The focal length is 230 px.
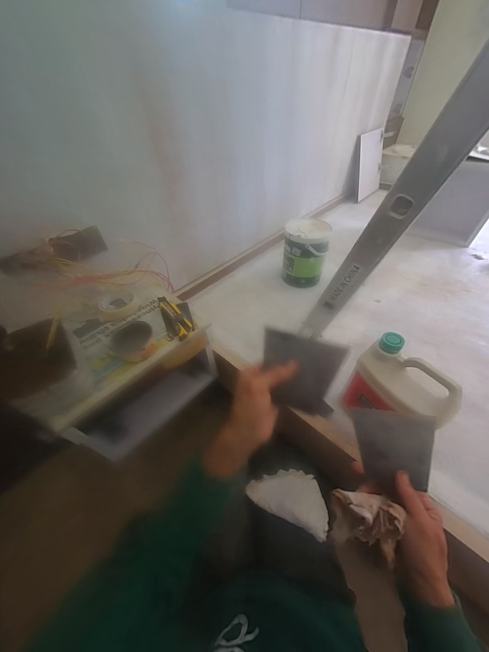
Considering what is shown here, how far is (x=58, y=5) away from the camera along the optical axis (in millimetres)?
426

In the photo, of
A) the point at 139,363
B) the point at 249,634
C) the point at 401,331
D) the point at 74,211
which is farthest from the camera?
the point at 401,331

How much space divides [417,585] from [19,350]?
739mm

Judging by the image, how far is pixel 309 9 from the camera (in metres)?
0.826

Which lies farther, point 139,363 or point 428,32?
point 428,32

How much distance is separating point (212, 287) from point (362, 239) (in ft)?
2.161

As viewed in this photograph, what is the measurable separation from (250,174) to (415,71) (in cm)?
178.0

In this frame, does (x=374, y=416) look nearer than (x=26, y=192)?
Yes

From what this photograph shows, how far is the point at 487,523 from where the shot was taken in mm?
447

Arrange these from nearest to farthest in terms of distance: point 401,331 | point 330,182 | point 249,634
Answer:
point 249,634 < point 401,331 < point 330,182

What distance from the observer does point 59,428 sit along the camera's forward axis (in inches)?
15.27

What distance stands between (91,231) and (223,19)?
64.9 cm

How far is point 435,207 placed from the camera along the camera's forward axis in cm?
110.2

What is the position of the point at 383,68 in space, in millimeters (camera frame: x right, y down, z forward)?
(749, -1389, 1261)

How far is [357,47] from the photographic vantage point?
1.036 m

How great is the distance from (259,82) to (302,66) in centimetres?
24.4

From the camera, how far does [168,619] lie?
0.954 ft

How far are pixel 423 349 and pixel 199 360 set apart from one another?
700 millimetres

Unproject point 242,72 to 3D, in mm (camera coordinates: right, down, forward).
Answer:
(-5, -765, 705)

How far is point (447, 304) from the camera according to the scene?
2.862ft

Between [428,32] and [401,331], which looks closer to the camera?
[401,331]

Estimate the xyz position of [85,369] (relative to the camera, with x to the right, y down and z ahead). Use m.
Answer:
(-0.304, 0.082, 0.446)

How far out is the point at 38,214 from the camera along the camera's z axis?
520 millimetres
